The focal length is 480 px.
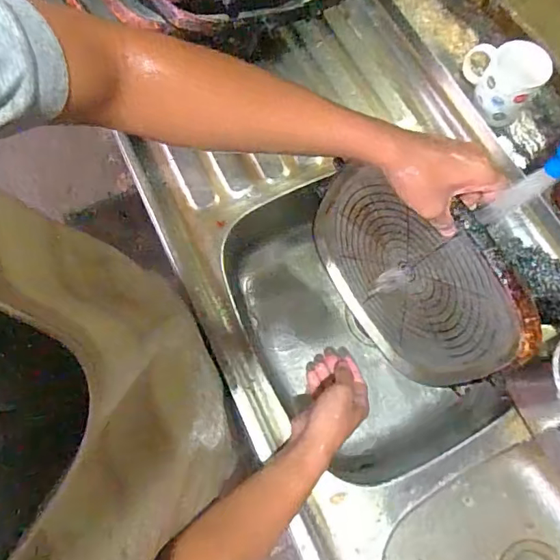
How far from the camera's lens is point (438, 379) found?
2.127ft

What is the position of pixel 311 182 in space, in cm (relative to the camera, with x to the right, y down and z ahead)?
(4.6, -14.5, 69.2)

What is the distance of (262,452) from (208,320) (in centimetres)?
17.7

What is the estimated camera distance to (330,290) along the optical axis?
789 mm

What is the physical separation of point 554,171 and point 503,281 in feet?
0.39

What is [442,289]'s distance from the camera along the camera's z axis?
1.922 feet

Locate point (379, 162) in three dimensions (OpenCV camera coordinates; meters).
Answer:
(0.091, -0.110, 0.433)

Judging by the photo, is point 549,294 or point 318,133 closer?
point 318,133

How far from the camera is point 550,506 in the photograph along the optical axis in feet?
2.34

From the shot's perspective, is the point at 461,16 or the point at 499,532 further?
the point at 461,16

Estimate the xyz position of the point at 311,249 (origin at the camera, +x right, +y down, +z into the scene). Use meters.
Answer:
(0.052, -0.053, 0.792)

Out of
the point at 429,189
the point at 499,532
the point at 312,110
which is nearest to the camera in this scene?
the point at 312,110

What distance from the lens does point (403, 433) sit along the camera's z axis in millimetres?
719

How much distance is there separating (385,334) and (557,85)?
462mm

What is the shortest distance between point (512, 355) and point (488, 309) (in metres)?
0.05

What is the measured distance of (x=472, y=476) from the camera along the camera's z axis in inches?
28.63

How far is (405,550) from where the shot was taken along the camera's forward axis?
69.9 centimetres

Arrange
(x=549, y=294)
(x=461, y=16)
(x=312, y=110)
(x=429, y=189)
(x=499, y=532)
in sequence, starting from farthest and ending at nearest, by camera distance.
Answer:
(x=461, y=16)
(x=499, y=532)
(x=549, y=294)
(x=429, y=189)
(x=312, y=110)

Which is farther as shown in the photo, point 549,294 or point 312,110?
point 549,294

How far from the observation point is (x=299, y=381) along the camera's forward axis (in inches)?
29.41

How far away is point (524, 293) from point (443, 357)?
0.581ft

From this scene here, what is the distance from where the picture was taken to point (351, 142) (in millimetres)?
417

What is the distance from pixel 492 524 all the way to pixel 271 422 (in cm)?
37.5
